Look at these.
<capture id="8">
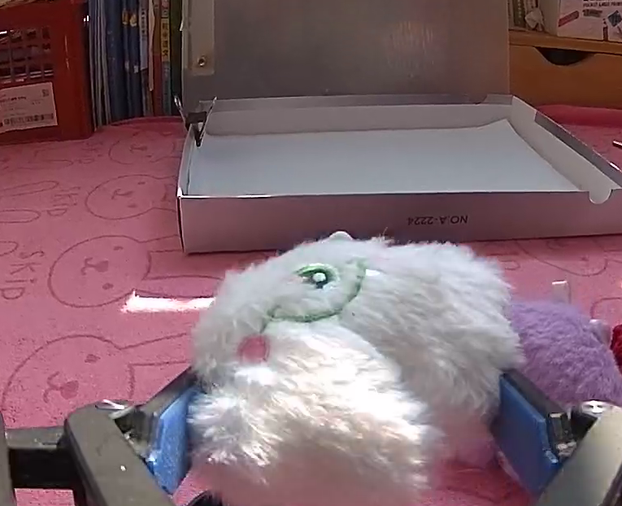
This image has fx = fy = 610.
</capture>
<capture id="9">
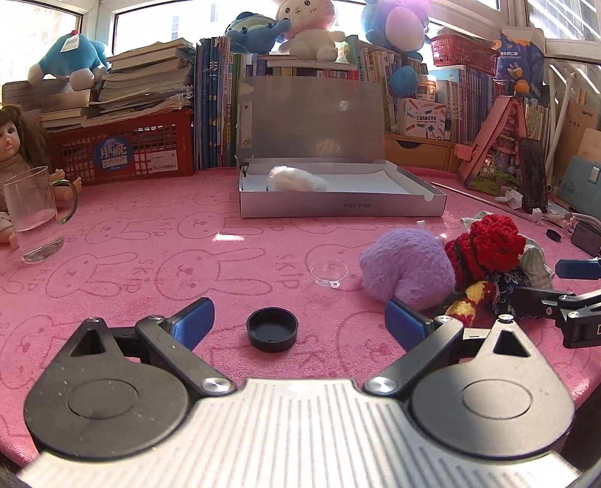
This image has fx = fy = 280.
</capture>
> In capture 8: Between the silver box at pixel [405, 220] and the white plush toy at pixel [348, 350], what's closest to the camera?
the white plush toy
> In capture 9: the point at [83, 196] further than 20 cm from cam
yep
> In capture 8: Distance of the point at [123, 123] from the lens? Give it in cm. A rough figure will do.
57 cm
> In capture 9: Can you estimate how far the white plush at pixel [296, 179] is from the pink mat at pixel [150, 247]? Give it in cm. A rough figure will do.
19 cm
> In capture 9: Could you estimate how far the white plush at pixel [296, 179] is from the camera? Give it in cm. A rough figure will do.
33 cm
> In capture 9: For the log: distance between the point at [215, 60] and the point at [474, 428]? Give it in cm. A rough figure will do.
62 cm
